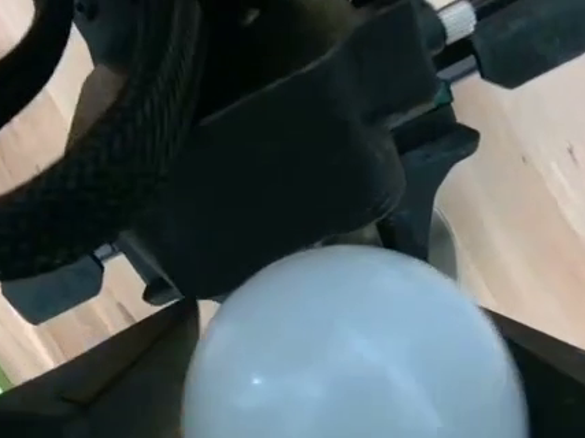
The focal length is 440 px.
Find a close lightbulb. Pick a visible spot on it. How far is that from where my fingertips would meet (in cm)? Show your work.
Where the fingertips would meet: pixel (330, 314), depth: about 10.9 cm
Close lightbulb: pixel (352, 366), depth: about 7.1 cm
Ahead = object depth - fingertip depth = 7.1 - 10.9 = -3.8 cm
Right of the fingertips: about 0.0 cm
Down from the fingertips: about 0.2 cm
Total distance = sqrt(ahead^2 + right^2 + down^2) = sqrt((-3.8)^2 + 0.0^2 + 0.2^2) = 3.8 cm
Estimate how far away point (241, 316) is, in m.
0.077
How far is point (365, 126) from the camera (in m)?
0.064
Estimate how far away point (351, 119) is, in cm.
6.3
